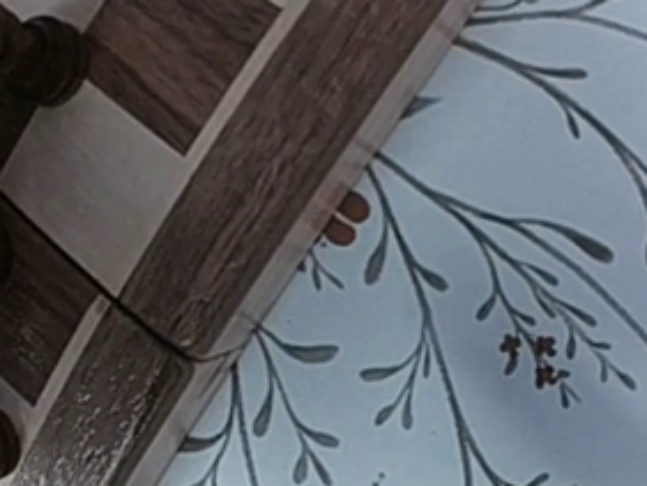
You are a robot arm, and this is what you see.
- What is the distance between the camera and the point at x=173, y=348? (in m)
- Close to 0.133m.
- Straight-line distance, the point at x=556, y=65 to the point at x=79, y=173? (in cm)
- It comes to 8.9cm.
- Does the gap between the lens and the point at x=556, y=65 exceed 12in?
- nope
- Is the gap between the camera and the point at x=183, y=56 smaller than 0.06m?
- nope
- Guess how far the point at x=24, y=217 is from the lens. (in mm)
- 139mm from the camera.
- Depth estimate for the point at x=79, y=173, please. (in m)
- I'd say 0.136m.
